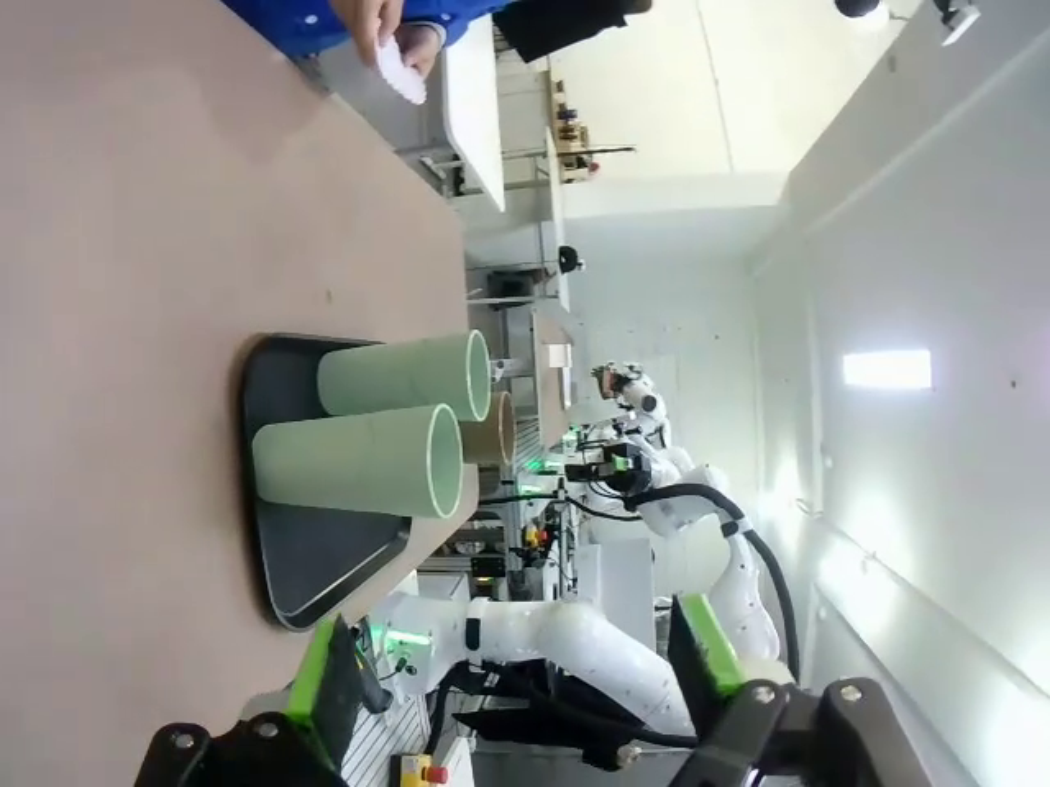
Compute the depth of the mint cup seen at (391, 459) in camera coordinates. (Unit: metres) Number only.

0.409

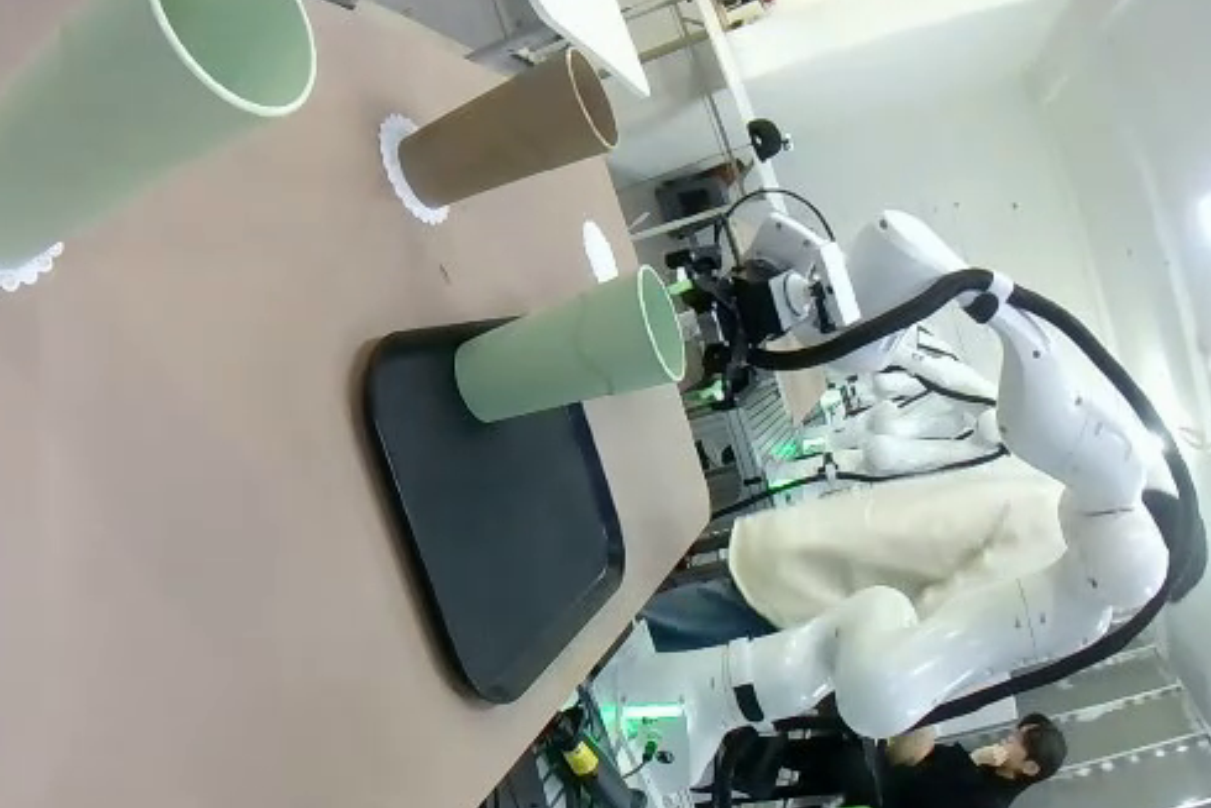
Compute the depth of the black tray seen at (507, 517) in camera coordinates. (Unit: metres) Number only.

0.687

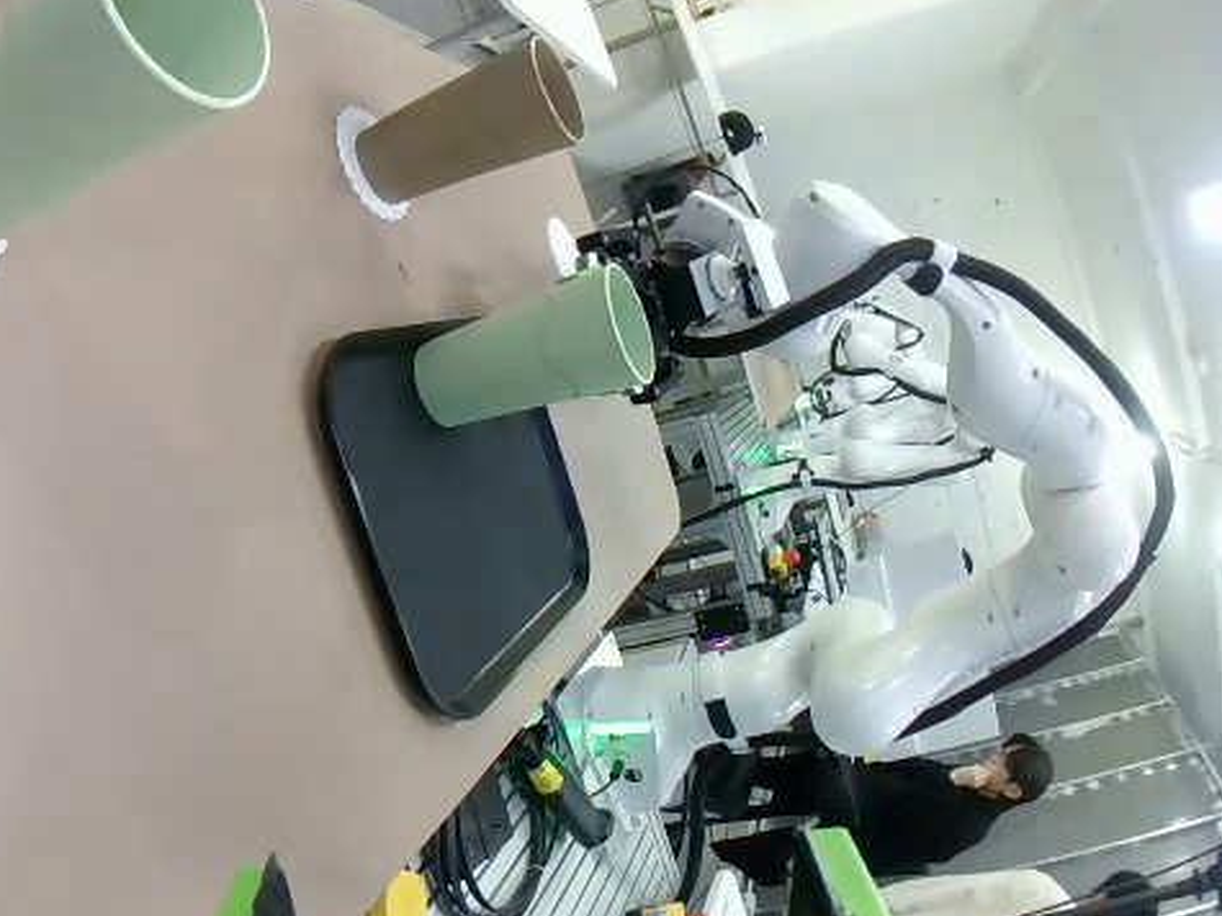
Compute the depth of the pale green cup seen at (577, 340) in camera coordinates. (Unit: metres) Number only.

0.597

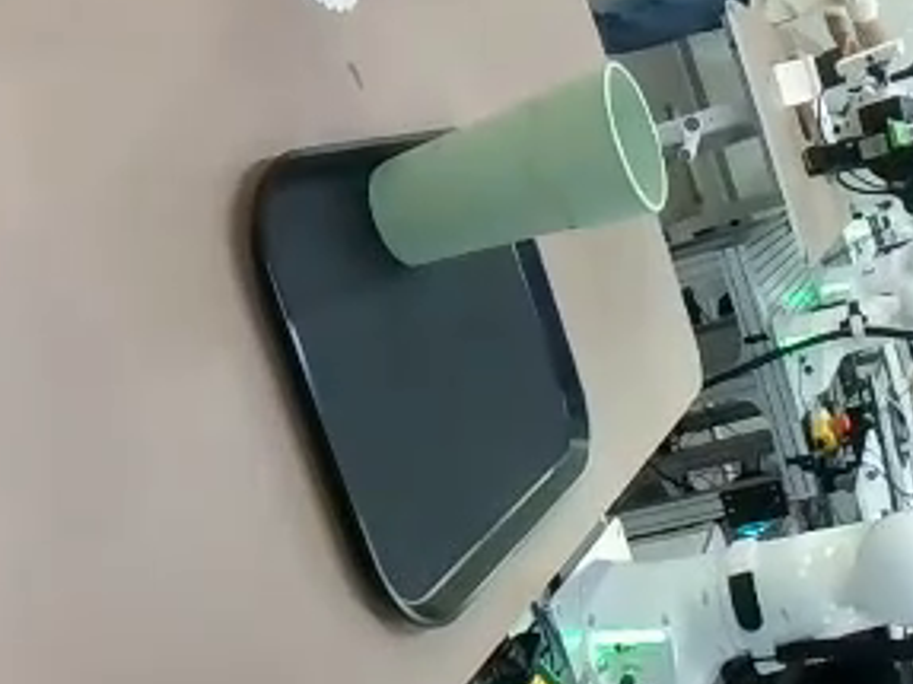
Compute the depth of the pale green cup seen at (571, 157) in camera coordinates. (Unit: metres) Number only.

0.597

